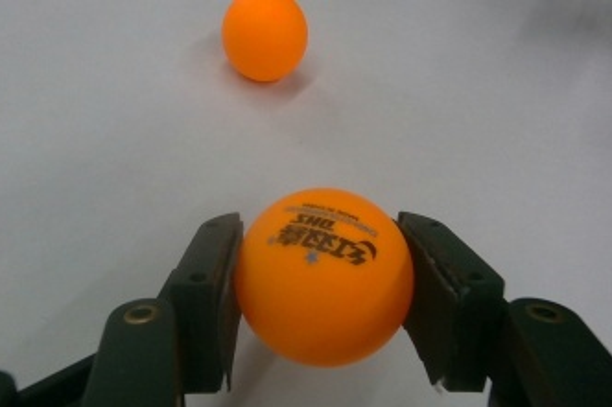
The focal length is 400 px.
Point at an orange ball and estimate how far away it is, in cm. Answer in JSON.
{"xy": [264, 24], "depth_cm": 16.8}
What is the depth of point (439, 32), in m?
0.25
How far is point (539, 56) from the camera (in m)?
0.26
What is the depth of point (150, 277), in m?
0.13
